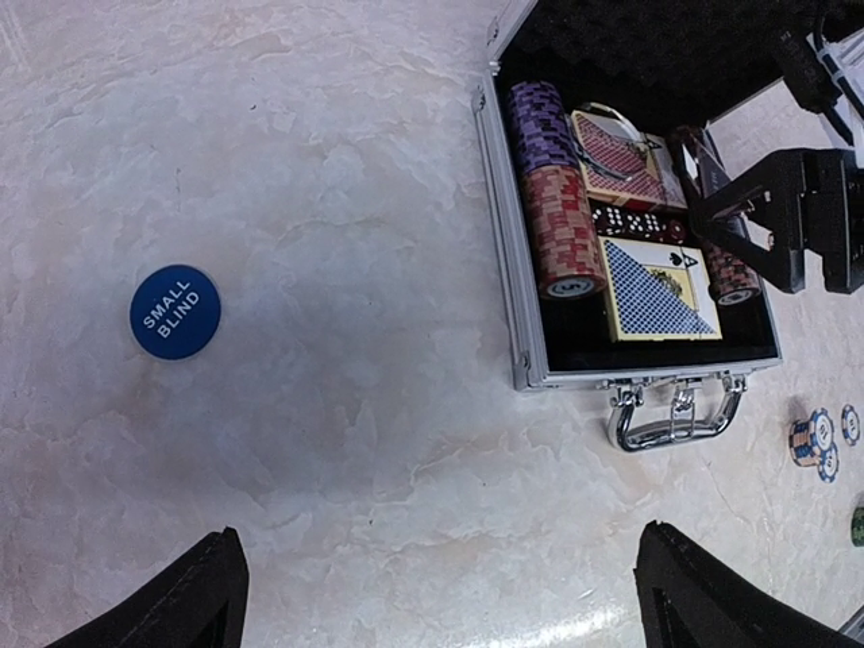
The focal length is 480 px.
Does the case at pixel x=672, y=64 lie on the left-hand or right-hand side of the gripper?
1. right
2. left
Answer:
1
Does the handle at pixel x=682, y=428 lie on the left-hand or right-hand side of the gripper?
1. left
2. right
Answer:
2
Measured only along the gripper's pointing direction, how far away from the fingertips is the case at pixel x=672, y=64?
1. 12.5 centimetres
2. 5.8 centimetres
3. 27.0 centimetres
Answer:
3
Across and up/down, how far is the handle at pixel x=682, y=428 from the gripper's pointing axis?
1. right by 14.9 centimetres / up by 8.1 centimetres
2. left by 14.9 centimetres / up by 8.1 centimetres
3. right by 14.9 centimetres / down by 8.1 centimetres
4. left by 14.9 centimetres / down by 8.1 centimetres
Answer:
3
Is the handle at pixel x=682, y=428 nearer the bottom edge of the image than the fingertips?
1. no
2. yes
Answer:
1
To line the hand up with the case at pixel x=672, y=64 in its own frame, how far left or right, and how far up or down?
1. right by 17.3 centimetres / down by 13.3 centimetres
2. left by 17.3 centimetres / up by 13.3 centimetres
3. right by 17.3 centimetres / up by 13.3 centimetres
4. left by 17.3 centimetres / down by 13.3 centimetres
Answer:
3
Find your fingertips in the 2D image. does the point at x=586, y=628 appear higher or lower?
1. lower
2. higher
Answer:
1
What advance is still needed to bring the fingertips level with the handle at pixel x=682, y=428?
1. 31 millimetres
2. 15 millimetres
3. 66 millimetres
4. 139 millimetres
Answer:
4
